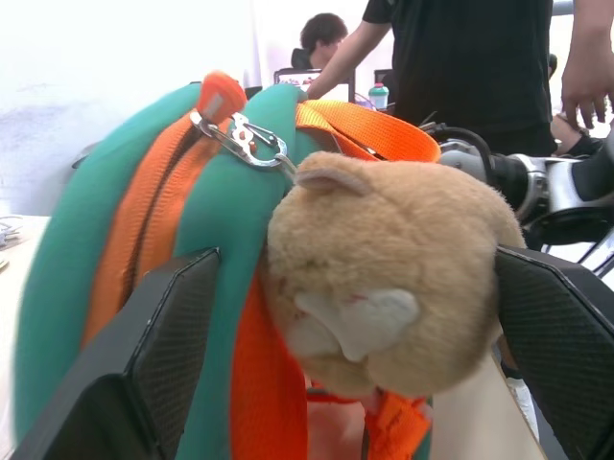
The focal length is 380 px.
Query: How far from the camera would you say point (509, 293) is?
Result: ~8.8 centimeters
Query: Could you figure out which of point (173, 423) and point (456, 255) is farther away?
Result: point (456, 255)
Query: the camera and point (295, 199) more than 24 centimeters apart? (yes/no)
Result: no
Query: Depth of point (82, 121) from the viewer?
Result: ~92.4 centimeters
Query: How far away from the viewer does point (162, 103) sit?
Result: ~13.5 centimeters
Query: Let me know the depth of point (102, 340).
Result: ~6.1 centimeters
